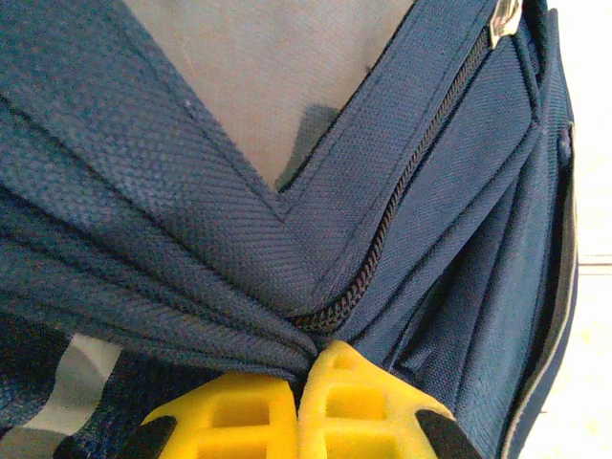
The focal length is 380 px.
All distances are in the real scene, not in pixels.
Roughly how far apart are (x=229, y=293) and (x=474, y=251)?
115 mm

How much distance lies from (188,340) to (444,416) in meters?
0.044

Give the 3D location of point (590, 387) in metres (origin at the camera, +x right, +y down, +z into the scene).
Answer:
(0.469, 0.255, 0.605)

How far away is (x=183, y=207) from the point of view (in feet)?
0.203

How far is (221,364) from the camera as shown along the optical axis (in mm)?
68

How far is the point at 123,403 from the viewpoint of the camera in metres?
0.076

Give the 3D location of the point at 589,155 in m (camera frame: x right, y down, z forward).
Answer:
(0.374, -0.097, 0.483)

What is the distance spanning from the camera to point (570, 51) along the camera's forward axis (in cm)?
37.7

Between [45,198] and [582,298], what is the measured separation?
83.3 centimetres

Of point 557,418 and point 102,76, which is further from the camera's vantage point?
point 557,418

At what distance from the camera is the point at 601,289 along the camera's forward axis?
0.659 metres

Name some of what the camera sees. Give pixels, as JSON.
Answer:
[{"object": "zipper", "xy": [382, 229]}]

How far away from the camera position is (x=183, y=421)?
61 millimetres

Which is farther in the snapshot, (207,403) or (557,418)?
(557,418)

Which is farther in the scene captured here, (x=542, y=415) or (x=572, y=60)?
(x=542, y=415)

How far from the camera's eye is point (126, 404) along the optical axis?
0.076 meters

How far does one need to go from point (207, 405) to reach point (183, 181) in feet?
0.129

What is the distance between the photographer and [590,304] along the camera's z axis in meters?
0.659
